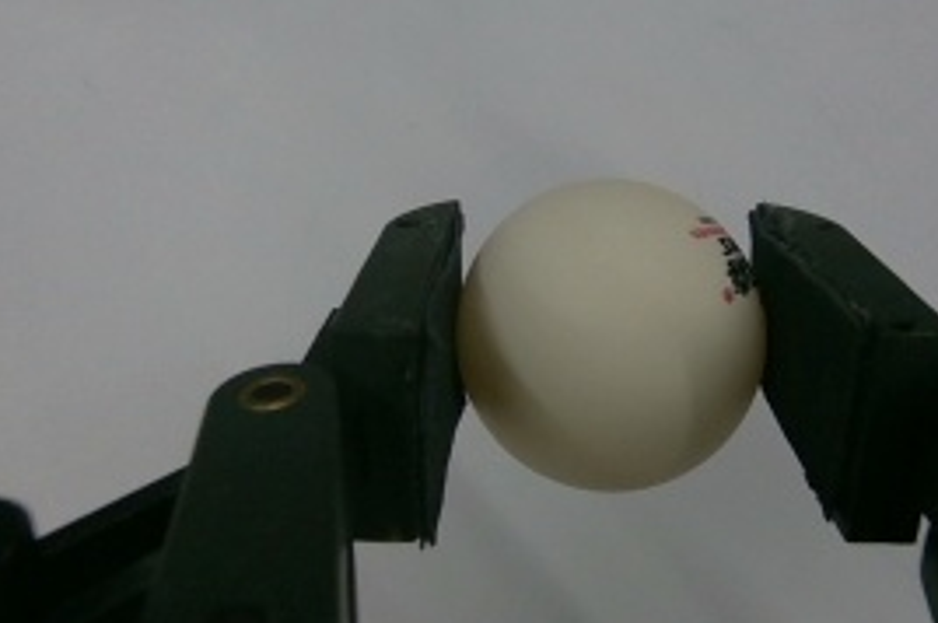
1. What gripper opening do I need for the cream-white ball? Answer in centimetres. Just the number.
3.4
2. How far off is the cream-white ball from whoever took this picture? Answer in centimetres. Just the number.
8.5
